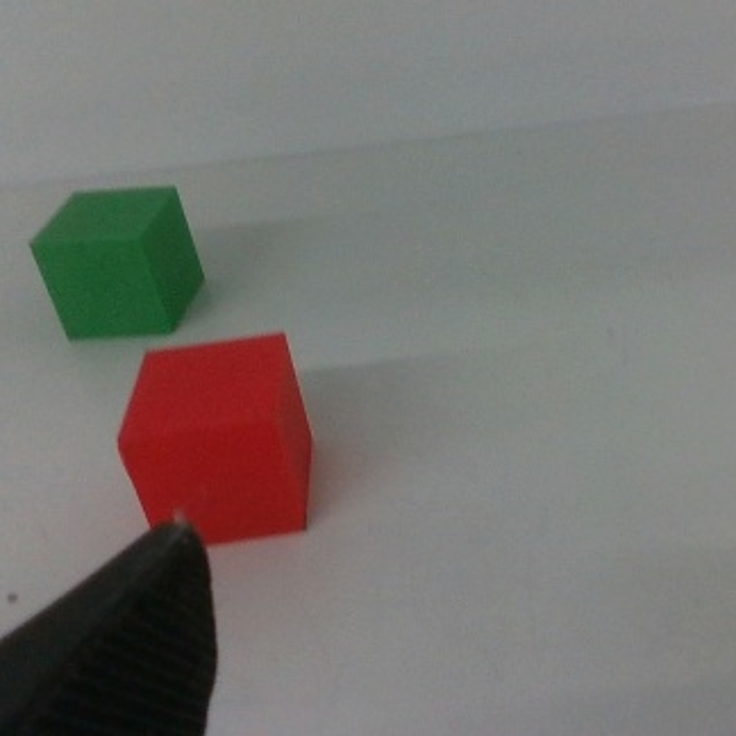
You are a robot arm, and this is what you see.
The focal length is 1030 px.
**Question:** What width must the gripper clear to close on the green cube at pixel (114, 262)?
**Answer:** Something like 7.2 centimeters.

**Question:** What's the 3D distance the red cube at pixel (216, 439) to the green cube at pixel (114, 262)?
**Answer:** Looks like 16.1 centimeters.

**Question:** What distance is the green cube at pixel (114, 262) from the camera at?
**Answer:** Around 44.8 centimeters.

